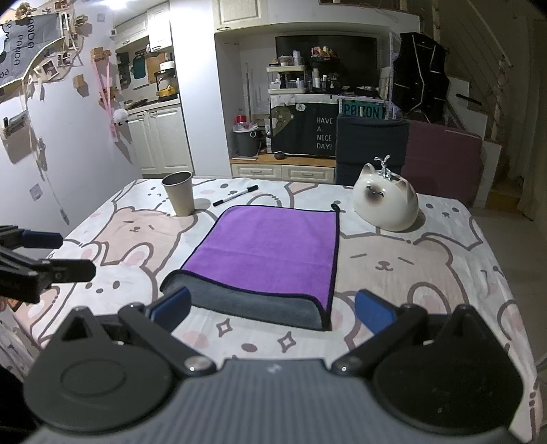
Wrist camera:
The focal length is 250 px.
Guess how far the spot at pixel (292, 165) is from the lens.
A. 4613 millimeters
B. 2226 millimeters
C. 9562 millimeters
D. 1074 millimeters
B
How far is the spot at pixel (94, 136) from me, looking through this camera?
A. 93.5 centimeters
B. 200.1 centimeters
A
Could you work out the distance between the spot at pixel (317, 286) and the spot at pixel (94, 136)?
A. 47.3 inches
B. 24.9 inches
A
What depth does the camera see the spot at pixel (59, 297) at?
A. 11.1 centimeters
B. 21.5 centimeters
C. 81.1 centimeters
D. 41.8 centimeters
D
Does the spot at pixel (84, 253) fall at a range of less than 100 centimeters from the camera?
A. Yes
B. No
A
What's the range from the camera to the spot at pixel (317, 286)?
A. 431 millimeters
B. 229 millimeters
A
